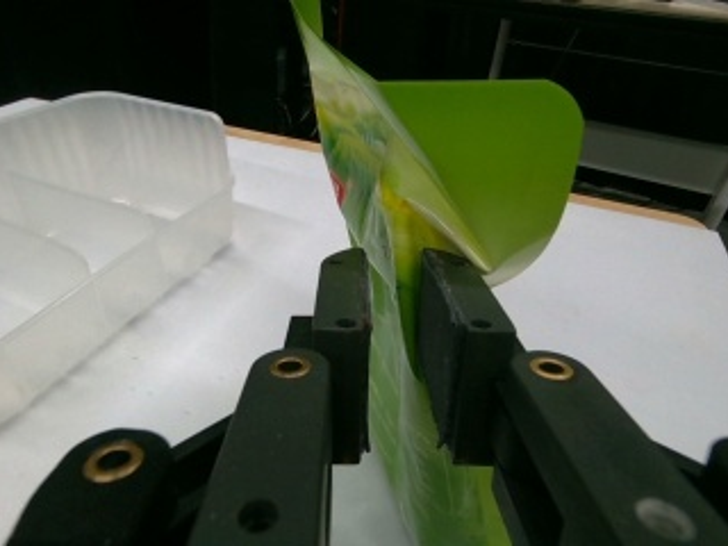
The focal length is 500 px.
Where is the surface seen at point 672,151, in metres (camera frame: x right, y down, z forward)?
(0.974, -0.385, 1.582)

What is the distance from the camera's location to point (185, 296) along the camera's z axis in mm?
324

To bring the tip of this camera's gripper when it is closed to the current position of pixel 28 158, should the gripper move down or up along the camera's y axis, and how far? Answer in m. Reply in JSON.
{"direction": "up", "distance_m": 0.087}

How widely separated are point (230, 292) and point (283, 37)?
4.902ft

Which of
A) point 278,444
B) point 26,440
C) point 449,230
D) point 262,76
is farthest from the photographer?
point 262,76

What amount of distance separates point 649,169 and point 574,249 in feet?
4.902

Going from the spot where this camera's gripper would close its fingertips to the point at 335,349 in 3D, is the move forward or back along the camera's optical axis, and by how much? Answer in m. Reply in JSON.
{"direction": "back", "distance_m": 0.035}

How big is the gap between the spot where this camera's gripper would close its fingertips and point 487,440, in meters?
0.041

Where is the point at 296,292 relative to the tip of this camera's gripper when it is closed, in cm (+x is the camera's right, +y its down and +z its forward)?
(-5.1, 0.7, 22.4)

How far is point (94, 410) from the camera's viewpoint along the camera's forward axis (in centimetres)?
24.9

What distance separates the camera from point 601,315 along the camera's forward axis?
1.115ft

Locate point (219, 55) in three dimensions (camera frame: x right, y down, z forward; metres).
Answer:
(-0.421, -0.633, 1.422)

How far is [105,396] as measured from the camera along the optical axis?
25.6 centimetres

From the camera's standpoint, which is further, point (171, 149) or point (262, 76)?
point (262, 76)

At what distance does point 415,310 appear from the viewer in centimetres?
10.8

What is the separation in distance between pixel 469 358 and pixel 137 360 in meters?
0.251

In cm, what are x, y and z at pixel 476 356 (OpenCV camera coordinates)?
(1.7, 1.3, 7.6)

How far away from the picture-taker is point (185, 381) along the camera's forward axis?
26.9 cm

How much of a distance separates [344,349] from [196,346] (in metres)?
0.235

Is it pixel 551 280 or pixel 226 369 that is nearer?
pixel 226 369

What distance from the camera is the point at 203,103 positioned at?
1454 millimetres

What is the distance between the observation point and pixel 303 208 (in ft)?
1.416

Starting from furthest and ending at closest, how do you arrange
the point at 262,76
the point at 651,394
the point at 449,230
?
the point at 262,76 → the point at 651,394 → the point at 449,230

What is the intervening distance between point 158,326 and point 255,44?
1.361m

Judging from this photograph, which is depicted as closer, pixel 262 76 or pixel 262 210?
pixel 262 210

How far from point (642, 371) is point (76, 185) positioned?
41.7cm

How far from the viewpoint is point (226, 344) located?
0.293 m
